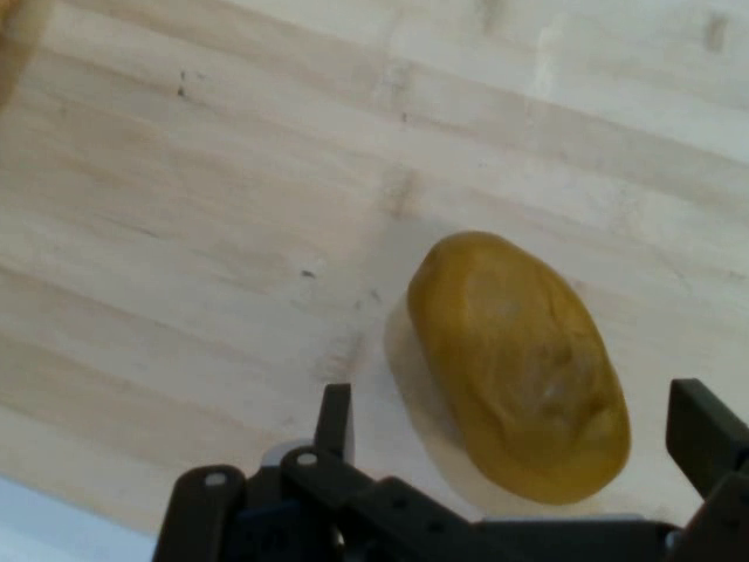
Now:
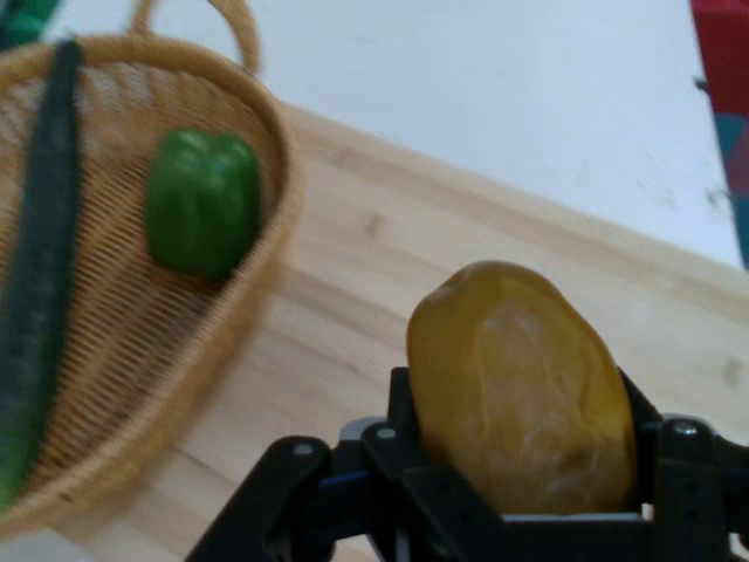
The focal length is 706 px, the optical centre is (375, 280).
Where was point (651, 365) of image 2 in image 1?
[608, 38]
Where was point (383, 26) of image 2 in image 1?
out of view
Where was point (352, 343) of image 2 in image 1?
[178, 56]
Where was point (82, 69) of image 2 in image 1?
out of view
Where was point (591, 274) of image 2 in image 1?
out of view
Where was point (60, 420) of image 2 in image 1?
out of view
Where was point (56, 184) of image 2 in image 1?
out of view
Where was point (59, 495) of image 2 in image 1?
out of view
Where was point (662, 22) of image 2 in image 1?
out of view
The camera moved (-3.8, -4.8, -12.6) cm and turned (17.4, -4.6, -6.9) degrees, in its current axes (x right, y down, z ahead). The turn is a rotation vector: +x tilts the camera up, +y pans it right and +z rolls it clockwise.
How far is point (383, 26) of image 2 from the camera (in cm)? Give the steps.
Match in image 1: out of view, so can't triangulate
Depth ≈ 65.5 cm
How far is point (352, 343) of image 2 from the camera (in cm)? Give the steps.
Match in image 1: (178, 56)
Lens distortion: small
With the camera's turn undone = (178, 56) rotated by (-17.4, 4.6, 6.9) degrees = (260, 262)
Shift in x = 260 - 352 = -92 px
Pixels from centre = 260 - 375 = -115 px
Depth = (focal length · move right - pixels from centre · move ahead) / shift = (706 · (-3.8) - (-115) · (-12.6)) / (-92) = (-2682.8 - 1449) / (-92) = -4131.8 / (-92) = 44.9 cm
